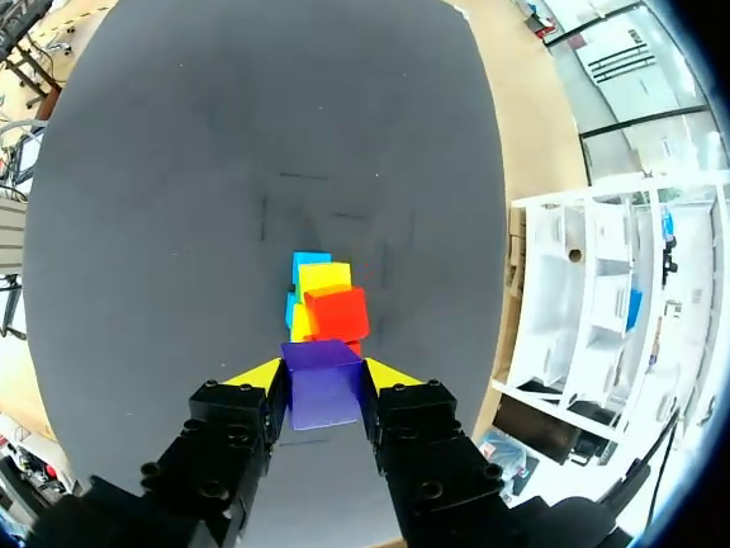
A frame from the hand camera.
range to the red cubes at (339, 312): 6 in
the spot at pixel (380, 133) z distance from camera: 11 in
dist the spot at pixel (458, 306) to the red cubes at (339, 312): 9 in
